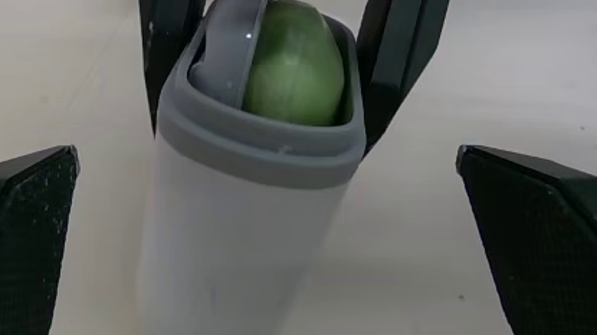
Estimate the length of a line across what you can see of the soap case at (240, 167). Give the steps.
Actual size ≈ 4.0 cm
Opposite edges: (156, 129), (335, 211)
Apparent size = √((335 - 156)² + (211 - 129)²) = 197 px
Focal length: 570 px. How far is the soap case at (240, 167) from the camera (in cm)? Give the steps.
Depth = focal length · actual size / apparent size = 570 · 4.0 / 197 = 11.6 cm
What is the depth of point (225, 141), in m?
0.104
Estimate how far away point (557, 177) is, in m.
0.076
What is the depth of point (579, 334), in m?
0.069
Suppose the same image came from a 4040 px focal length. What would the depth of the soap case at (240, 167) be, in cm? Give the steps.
Depth = focal length · actual size / apparent size = 4040 · 4.0 / 197 = 82.0 cm
